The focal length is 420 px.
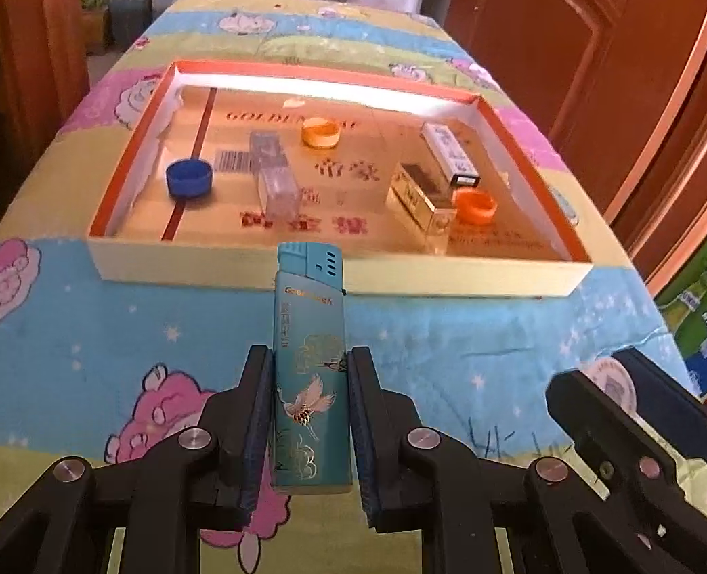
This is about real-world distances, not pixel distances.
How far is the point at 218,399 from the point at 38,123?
326mm

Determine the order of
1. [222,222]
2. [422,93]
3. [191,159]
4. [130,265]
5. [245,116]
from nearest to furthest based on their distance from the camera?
[130,265] < [222,222] < [191,159] < [245,116] < [422,93]

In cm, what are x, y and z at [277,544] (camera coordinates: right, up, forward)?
(-2.8, -10.5, 14.4)

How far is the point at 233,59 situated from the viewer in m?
0.400

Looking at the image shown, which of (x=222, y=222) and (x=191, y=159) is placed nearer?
(x=222, y=222)

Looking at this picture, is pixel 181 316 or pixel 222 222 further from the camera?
pixel 222 222

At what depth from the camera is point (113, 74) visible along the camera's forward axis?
1.139 feet

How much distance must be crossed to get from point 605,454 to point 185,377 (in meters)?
0.170

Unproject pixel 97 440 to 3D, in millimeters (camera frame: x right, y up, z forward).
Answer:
(-108, -70, 148)

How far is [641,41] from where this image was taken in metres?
0.496

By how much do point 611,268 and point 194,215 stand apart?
32.1cm

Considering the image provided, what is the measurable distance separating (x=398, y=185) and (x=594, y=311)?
0.170 m

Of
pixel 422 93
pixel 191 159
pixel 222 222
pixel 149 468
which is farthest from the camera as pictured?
pixel 422 93

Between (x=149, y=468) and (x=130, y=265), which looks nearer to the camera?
(x=149, y=468)

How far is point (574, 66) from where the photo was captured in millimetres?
668

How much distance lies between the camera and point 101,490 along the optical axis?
0.065 meters

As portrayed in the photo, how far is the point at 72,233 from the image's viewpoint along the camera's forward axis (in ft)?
0.687

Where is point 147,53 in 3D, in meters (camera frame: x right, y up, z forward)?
(-0.236, 0.269, 0.386)

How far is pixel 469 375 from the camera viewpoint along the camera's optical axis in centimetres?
21.3

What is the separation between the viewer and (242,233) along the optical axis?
0.735ft

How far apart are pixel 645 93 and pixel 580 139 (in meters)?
0.185

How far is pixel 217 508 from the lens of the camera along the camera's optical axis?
6.8 centimetres

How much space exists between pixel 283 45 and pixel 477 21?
2.602ft
